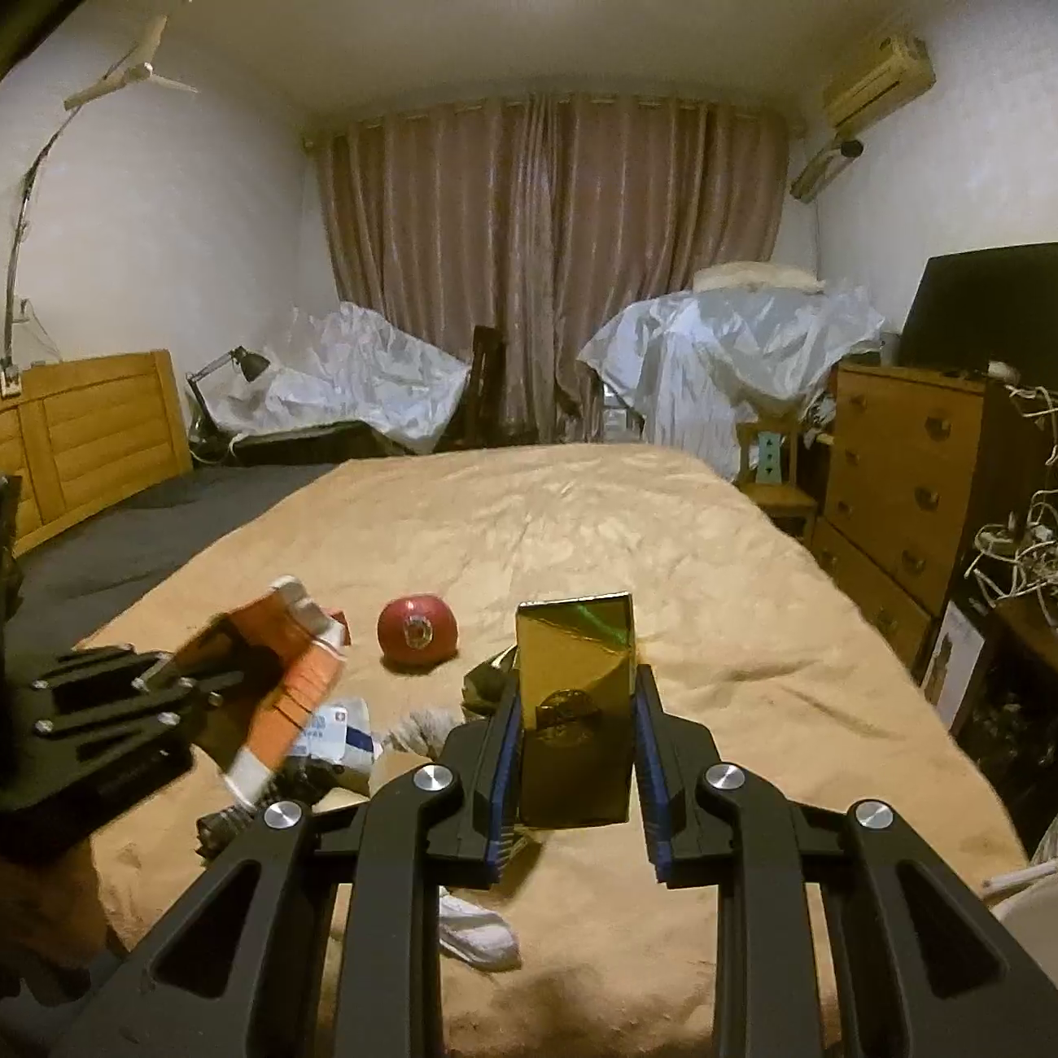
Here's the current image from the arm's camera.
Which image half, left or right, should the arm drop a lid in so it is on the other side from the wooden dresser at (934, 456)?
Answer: Left
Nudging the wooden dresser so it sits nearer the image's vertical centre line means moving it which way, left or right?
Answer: Left
